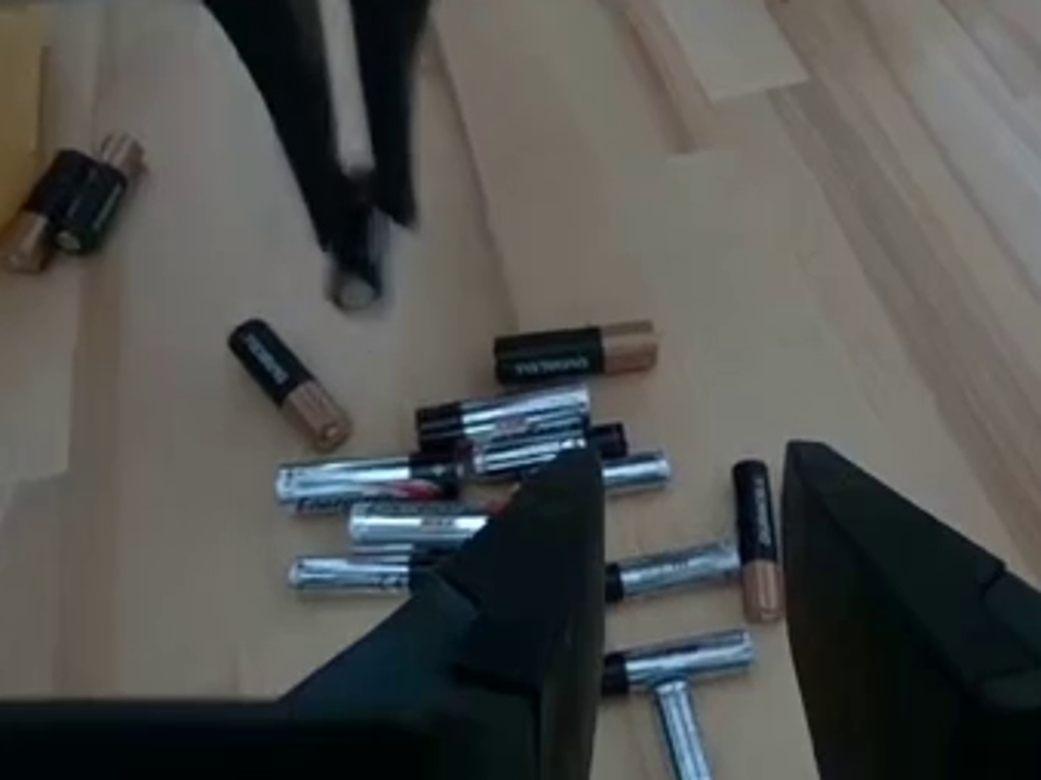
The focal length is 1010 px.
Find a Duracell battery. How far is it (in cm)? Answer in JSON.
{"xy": [284, 379], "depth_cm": 29.0}
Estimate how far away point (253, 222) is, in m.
0.34
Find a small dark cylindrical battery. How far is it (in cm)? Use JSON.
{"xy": [747, 471], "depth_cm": 27.3}
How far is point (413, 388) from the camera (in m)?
0.30
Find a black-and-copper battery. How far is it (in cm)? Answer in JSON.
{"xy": [93, 210], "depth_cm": 33.6}
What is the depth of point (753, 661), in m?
0.25
